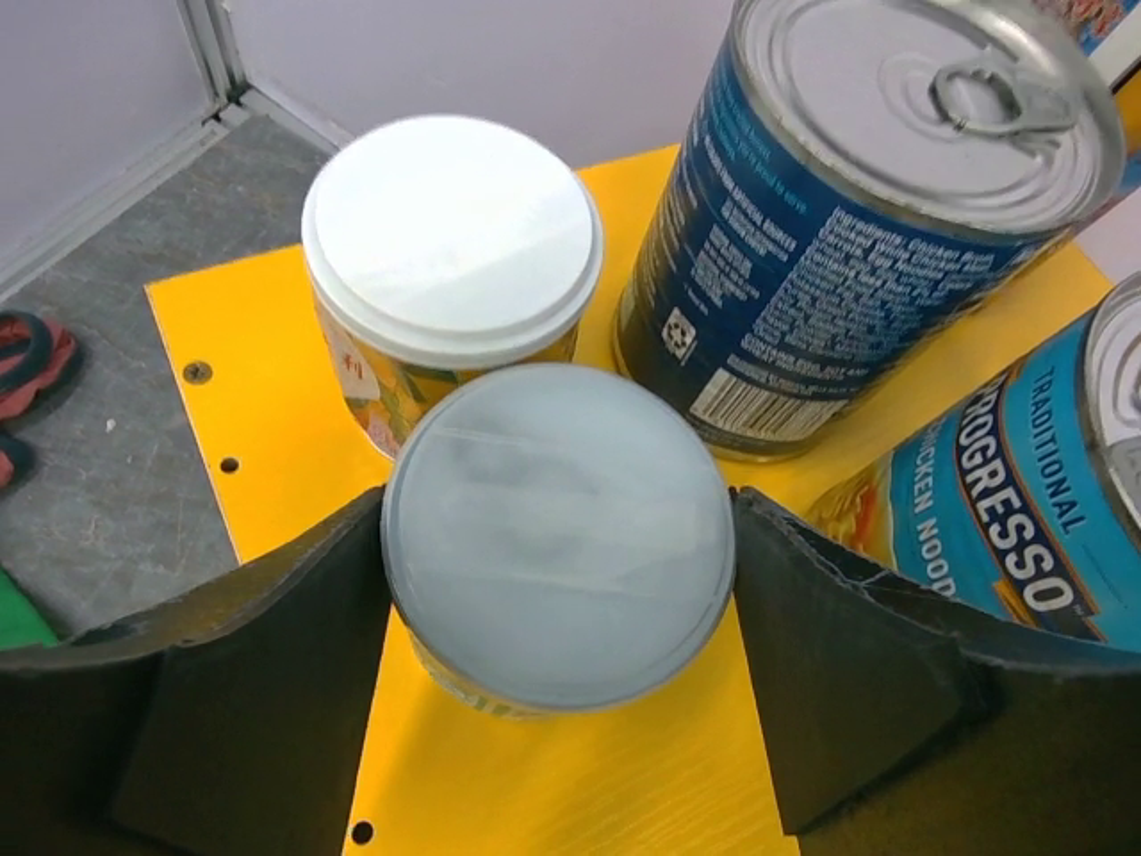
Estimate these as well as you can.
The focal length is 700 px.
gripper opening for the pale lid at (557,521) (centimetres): 6
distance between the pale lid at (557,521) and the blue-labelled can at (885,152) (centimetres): 9
